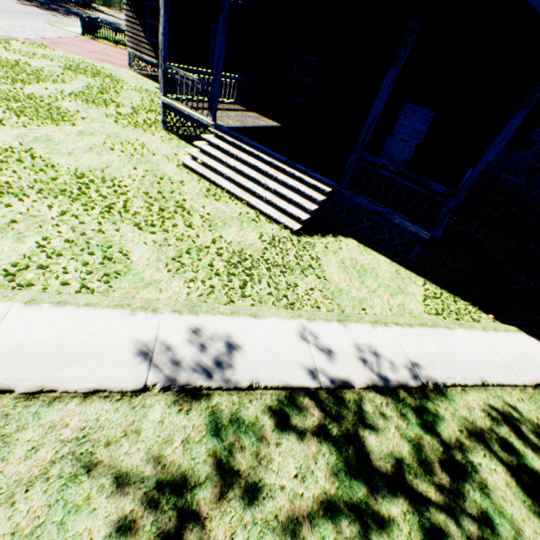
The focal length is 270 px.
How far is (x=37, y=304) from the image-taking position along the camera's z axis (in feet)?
11.7

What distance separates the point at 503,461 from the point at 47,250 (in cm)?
736

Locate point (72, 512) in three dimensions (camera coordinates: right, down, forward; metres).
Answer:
(-1.64, 2.01, 2.24)

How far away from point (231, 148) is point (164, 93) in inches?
156

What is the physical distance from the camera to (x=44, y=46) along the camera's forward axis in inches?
623

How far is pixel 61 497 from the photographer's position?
2293 mm

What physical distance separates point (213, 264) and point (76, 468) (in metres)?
3.42

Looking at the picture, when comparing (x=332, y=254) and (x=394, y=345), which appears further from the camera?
(x=332, y=254)

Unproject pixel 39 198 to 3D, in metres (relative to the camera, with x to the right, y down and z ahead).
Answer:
(-4.55, -1.41, 5.32)

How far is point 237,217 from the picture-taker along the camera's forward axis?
6797mm

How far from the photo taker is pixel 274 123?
11.6m

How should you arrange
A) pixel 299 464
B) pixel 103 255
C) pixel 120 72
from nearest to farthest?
pixel 299 464
pixel 103 255
pixel 120 72

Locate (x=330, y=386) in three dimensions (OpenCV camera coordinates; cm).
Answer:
(84, 163, 376)

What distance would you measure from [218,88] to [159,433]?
9210 millimetres

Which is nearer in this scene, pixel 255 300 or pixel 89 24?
pixel 255 300

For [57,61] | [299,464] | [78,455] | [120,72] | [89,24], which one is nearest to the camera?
[78,455]

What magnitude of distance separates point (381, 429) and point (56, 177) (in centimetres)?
778

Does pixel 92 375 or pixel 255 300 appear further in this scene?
pixel 255 300

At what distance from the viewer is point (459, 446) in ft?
11.7

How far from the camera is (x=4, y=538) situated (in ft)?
6.73

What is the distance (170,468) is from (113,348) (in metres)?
1.57

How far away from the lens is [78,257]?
14.6 feet

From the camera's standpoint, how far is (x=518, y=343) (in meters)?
5.67
